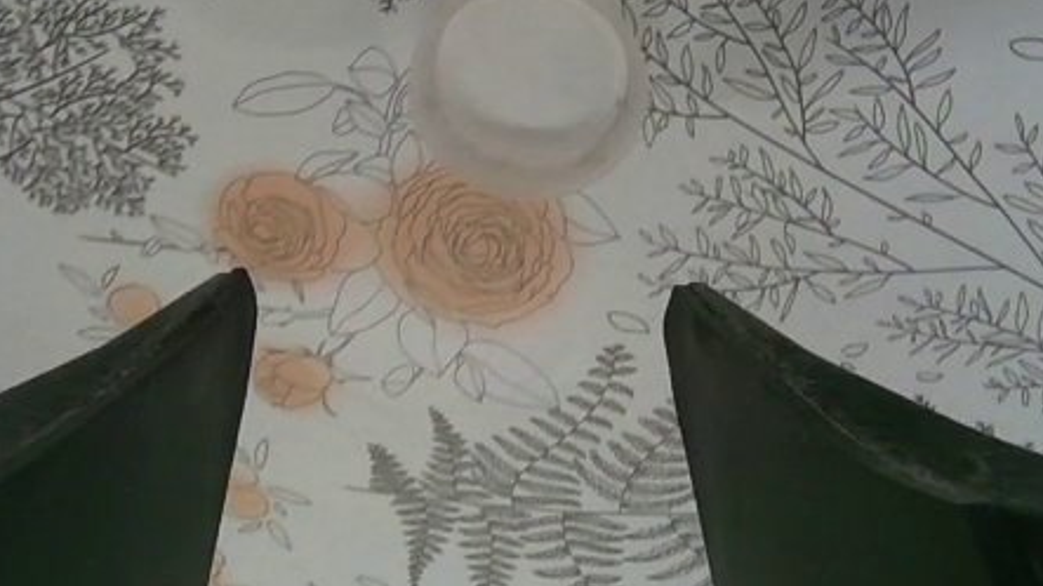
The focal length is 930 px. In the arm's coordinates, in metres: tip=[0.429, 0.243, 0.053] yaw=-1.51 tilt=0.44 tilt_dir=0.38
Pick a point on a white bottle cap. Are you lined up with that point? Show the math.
White bottle cap: pixel (528, 76)
Where the gripper would land: (489, 188)
Error right in the image ~ 0.007 m
Error up in the image ~ 0.024 m
Image right, in the arm's axes = (cos(yaw), sin(yaw)) = (cos(-1.51), sin(-1.51)) = (0.061, -0.998)
Image up, in the arm's axes = (-sin(yaw), cos(yaw)) = (0.998, 0.061)
Move = error right * image right + error up * image up = 0.007 * (0.061, -0.998) + 0.024 * (0.998, 0.061) = (0.024, -0.006) m
Target = tip + move = (0.429, 0.243) + (0.024, -0.006) = (0.453, 0.237) m
Distance to move = sqrt(0.024**2 + (-0.006)**2) = 0.025 m
Lined up (within 0.02 m)? 0.025 >= 0.02, so no
